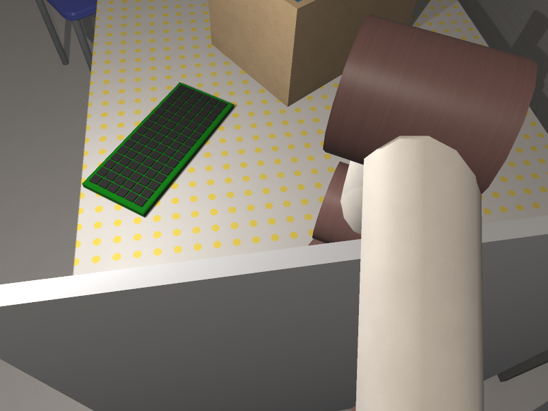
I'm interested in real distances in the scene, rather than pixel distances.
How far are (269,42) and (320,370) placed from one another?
61.0cm

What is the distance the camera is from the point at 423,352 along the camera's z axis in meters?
0.261

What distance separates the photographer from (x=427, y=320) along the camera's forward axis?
0.864 ft

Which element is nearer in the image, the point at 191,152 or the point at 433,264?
the point at 433,264

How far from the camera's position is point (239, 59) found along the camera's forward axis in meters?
0.954

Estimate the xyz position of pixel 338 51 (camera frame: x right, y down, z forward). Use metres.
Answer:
(0.131, -0.315, 0.901)

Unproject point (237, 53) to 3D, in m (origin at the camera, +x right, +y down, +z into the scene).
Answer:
(-0.079, -0.327, 0.949)

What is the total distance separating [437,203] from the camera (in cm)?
27.5

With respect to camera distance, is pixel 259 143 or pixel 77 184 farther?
pixel 77 184

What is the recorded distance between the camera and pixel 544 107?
1.047 metres

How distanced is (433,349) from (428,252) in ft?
0.188

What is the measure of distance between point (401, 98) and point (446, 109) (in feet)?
0.091

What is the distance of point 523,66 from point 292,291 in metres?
0.276

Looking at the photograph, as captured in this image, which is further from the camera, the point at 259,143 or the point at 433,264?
the point at 259,143

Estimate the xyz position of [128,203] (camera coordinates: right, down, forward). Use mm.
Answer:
(-247, -3, 746)

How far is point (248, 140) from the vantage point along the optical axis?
2.805 ft

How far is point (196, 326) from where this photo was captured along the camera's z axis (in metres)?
0.481

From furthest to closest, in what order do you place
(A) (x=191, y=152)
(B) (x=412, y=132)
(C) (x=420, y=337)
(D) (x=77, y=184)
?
(D) (x=77, y=184)
(A) (x=191, y=152)
(B) (x=412, y=132)
(C) (x=420, y=337)

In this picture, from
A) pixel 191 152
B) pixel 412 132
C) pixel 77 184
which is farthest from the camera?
pixel 77 184

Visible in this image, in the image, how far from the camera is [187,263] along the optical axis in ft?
1.286

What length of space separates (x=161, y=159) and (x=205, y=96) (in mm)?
179

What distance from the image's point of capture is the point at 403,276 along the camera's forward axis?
0.895ft

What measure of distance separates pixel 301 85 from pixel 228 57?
8.03 inches
